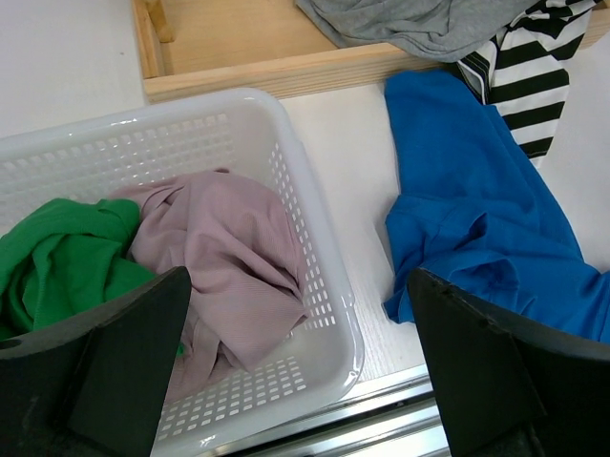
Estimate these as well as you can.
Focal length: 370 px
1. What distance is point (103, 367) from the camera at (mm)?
Somewhere near 86 millimetres.
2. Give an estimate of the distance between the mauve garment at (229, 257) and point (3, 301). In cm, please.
About 16.3 centimetres.
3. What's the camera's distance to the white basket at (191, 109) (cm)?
Its depth is about 31.3 centimetres.
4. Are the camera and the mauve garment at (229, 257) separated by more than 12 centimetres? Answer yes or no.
yes
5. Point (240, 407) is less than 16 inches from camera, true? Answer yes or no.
yes
